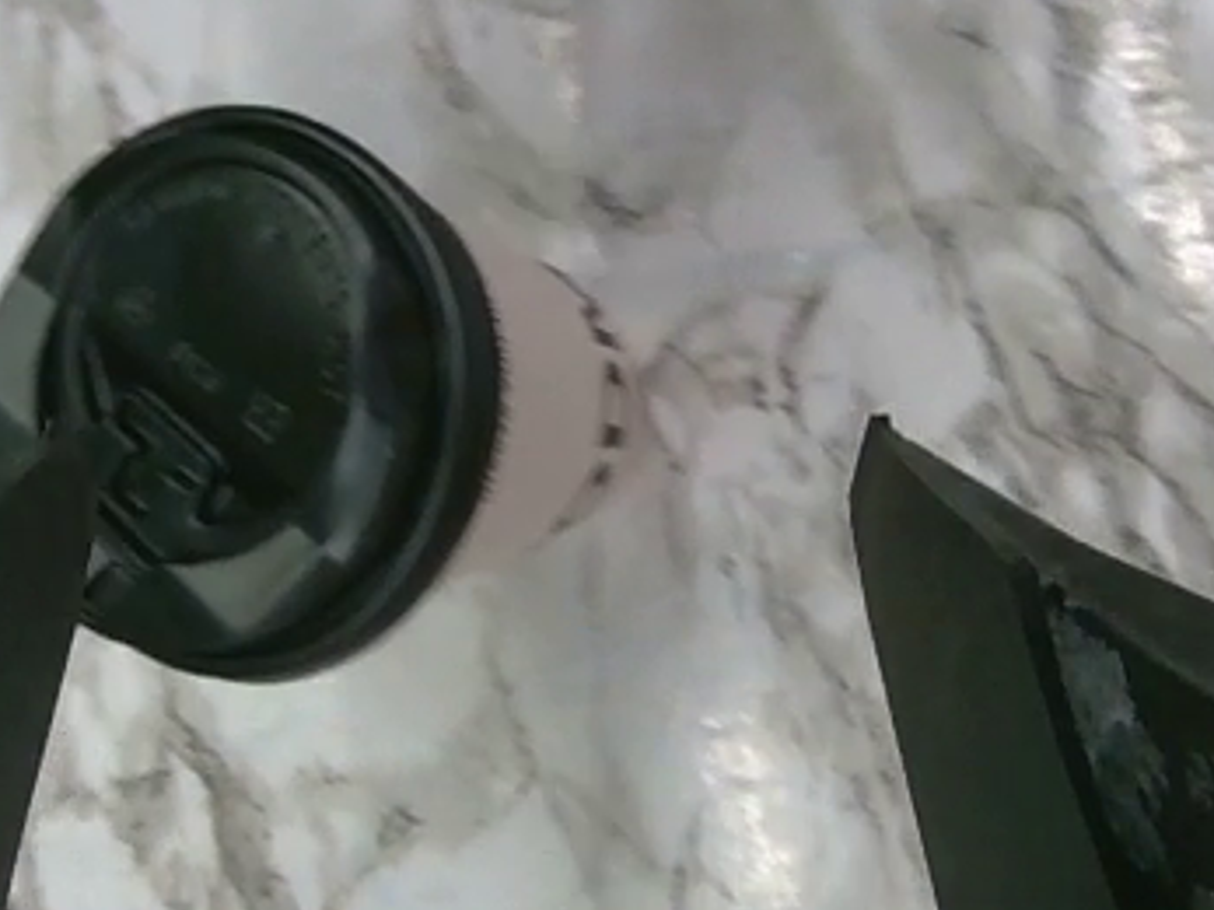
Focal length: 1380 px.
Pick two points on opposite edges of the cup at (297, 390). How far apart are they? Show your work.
True size ~ 8.5 cm
Endpoints: (140, 133), (421, 593)
Size in the image = sqrt((421 - 140)**2 + (593 - 133)**2) = 539 px
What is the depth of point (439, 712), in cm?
31.7
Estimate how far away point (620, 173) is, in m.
0.312
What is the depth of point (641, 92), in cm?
31.2
